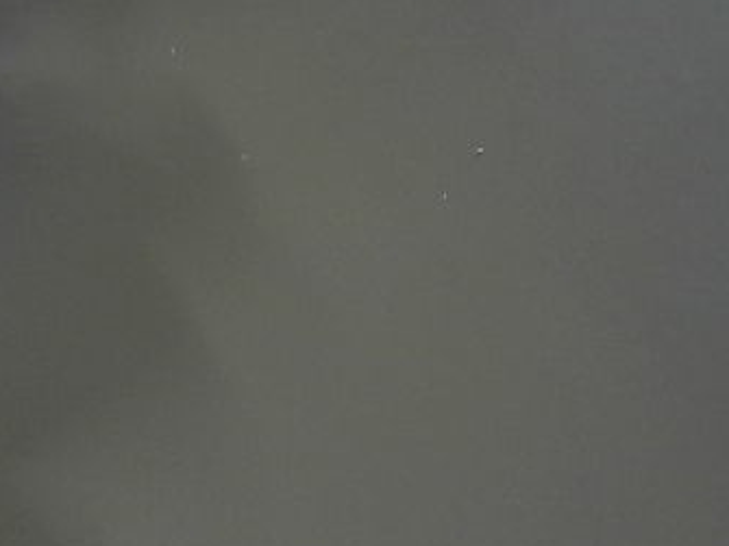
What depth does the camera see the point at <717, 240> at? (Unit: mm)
Its depth is about 380 mm.

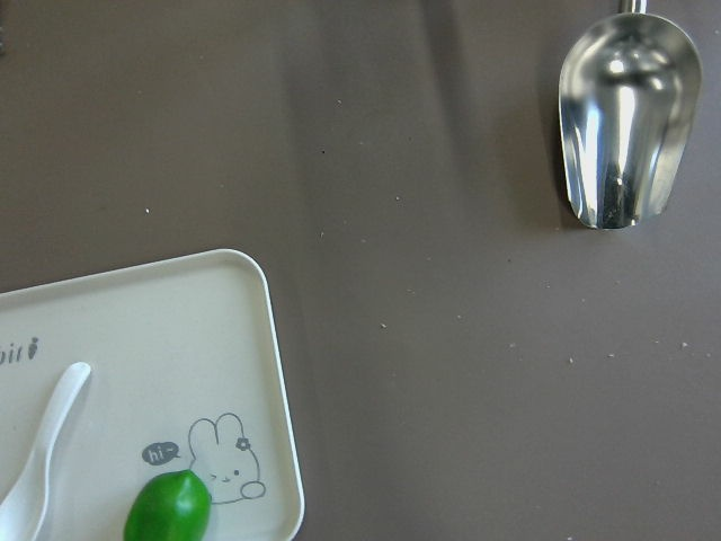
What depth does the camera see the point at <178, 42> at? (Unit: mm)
Its depth is about 440 mm.

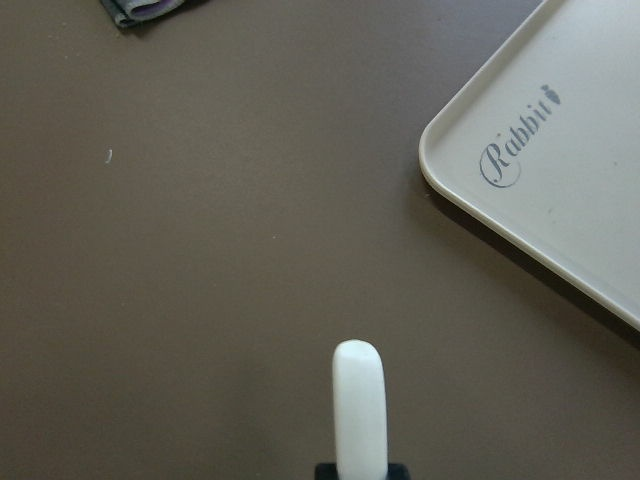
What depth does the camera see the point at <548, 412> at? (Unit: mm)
Its depth is about 234 mm.

